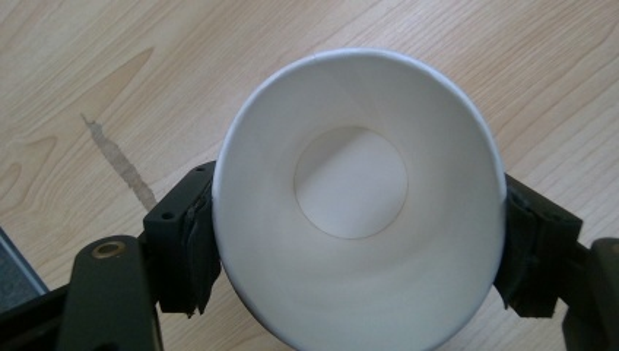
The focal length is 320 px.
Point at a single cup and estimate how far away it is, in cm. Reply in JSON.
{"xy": [358, 198], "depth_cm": 13.9}
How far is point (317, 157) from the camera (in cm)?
13.9
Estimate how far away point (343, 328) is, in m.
0.083
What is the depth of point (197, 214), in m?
0.076
